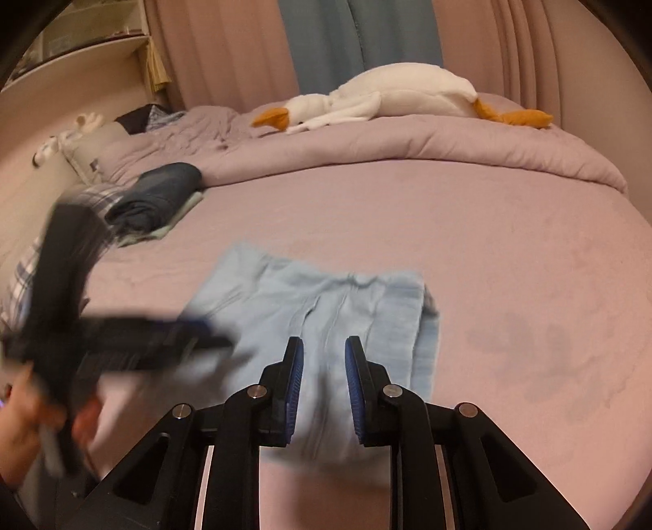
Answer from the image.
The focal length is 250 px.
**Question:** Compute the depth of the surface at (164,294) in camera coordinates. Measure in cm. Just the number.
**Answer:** 34.5

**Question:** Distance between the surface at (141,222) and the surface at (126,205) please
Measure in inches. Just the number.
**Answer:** 2.9

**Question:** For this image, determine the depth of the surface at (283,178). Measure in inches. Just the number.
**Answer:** 23.2

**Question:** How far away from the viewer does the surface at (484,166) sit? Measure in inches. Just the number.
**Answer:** 18.6

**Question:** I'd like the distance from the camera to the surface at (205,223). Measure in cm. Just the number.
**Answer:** 50.3

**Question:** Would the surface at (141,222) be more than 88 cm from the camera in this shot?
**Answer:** no

